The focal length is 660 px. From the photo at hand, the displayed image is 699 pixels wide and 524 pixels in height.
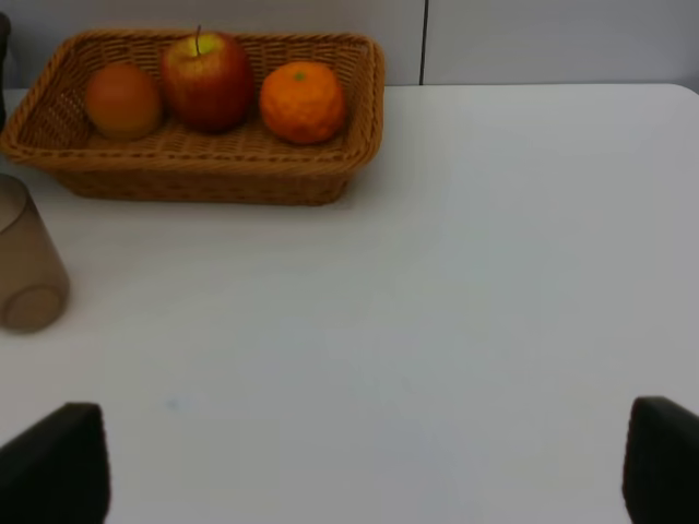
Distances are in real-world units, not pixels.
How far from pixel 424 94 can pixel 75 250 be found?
1.197 ft

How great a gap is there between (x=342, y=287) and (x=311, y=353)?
0.208 feet

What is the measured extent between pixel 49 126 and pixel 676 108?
586mm

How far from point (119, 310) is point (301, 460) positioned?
0.591 feet

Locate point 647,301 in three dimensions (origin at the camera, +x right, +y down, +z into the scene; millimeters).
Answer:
(219, 29, 498)

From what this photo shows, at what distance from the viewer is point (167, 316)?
0.485 m

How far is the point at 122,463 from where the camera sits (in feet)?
1.342

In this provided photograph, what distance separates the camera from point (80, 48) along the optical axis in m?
0.627

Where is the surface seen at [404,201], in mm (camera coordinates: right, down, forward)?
(45, -53, 570)

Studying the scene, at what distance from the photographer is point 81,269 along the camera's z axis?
514 mm

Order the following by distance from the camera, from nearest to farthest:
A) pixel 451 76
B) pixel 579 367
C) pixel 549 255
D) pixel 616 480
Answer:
1. pixel 616 480
2. pixel 579 367
3. pixel 549 255
4. pixel 451 76

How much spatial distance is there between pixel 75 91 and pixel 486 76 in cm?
39.7

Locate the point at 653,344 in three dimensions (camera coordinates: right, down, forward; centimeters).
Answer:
(21.2, 5.7, 47.3)

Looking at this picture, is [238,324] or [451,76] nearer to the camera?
[238,324]

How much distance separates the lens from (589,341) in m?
0.474

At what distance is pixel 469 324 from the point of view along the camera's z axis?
482 millimetres

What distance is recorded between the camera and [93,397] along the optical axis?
0.439 meters

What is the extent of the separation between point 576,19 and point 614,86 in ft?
0.296

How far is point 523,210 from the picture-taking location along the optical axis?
0.564 m

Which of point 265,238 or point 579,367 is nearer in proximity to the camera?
point 579,367

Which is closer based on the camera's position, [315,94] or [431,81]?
[315,94]

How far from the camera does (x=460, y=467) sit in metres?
0.409

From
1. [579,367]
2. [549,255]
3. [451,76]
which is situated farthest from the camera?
[451,76]
